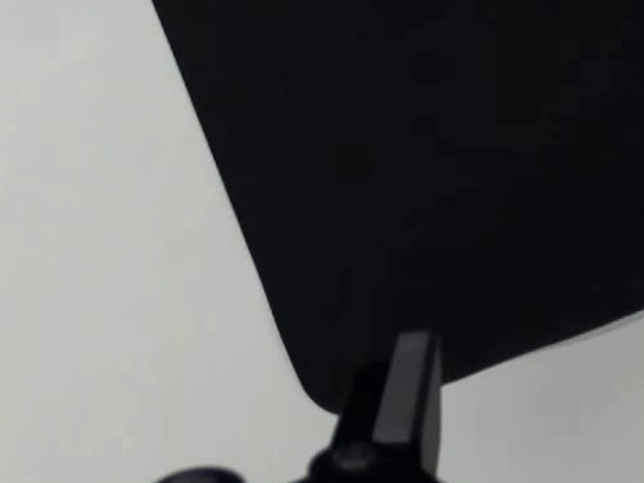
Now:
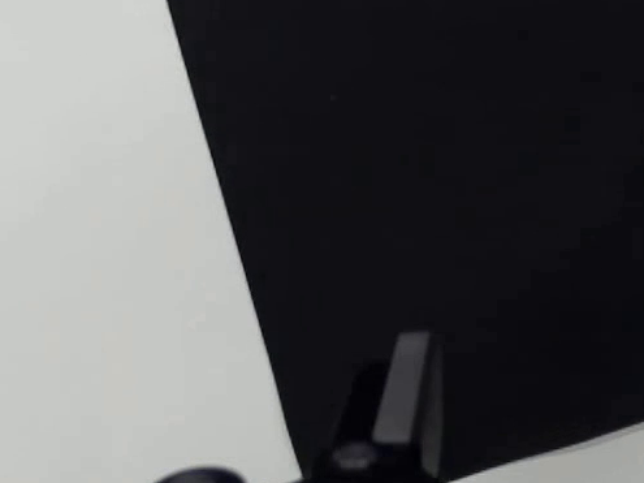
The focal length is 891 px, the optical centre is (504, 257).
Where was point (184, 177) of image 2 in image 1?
[140, 73]
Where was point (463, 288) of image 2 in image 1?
[453, 172]
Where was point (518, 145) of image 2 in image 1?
[502, 11]
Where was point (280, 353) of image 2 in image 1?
[261, 256]
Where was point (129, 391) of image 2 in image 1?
[105, 306]
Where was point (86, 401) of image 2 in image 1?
[61, 320]
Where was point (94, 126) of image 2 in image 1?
[37, 24]
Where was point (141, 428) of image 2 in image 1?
[122, 345]
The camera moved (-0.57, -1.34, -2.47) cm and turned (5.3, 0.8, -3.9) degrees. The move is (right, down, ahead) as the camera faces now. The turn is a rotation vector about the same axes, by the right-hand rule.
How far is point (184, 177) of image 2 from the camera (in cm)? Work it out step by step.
In image 1: (140, 73)
Lens distortion: small
Without the rotation = (140, 73) rotated by (-5.3, -0.8, 3.9) degrees = (142, 132)
Parallax in y = 132 - 177 = -45 px
Pixels from centre = 132 - 257 = -125 px
Depth = (focal length * move down - pixels from centre * move ahead) / parallax = (891 * (-1.34) - (-125) * (-2.47)) / (-45) = (-1193.94 - 308.75) / (-45) = -1502.69 / (-45) = 33.4 cm
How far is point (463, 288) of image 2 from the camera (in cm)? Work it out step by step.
In image 1: (453, 172)
Lens distortion: small
Without the rotation = (453, 172) rotated by (-5.3, -0.8, 3.9) degrees = (444, 251)
Parallax in y = 251 - 288 = -37 px
Pixels from centre = 251 - 257 = -6 px
Depth = (focal length * move down - pixels from centre * move ahead) / parallax = (891 * (-1.34) - (-6) * (-2.47)) / (-37) = (-1193.94 - 14.82) / (-37) = -1208.76 / (-37) = 32.7 cm
